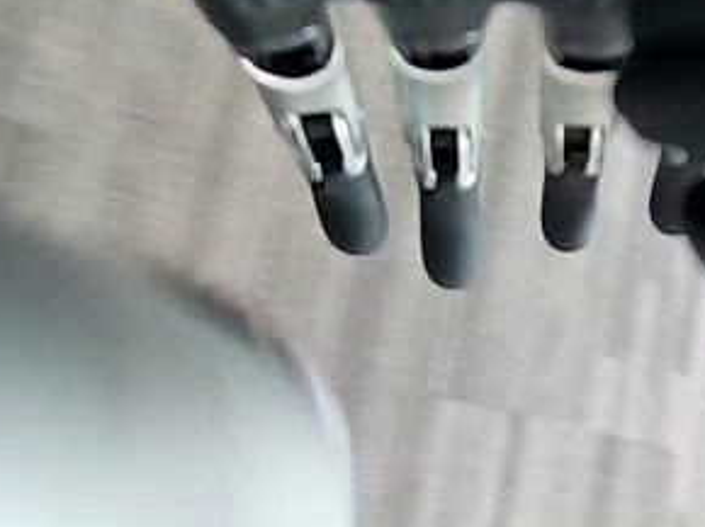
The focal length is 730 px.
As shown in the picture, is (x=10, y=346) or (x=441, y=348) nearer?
(x=10, y=346)

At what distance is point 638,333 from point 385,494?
33.7 cm

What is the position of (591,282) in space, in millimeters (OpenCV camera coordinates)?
(251, 15, 757)

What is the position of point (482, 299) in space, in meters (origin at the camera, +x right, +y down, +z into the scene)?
(0.124, 0.032, 0.710)

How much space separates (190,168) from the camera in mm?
640

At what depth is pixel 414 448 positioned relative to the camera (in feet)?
2.159

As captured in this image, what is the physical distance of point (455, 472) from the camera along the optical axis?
2.187ft

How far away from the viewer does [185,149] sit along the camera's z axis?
0.641m

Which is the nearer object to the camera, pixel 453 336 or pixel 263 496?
pixel 263 496

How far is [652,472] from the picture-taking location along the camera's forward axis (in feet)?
2.429

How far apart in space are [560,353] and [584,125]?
0.609 meters

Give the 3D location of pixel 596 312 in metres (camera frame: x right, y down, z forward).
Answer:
(0.256, 0.046, 0.752)

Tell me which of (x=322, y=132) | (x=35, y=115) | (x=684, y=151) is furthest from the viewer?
(x=35, y=115)

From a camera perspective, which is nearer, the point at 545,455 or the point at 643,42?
the point at 643,42

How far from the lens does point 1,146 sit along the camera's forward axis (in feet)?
1.971

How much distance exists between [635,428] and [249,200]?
1.480 feet

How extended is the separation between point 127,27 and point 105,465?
58.2 cm

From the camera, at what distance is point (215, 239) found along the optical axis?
24.97 inches

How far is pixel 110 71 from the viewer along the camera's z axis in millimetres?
635

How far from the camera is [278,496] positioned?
132 millimetres

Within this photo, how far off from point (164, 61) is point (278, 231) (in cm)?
14.7

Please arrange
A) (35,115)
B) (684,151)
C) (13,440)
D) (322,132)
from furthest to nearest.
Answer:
(35,115) → (322,132) → (13,440) → (684,151)

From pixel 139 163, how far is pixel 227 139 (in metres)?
0.069
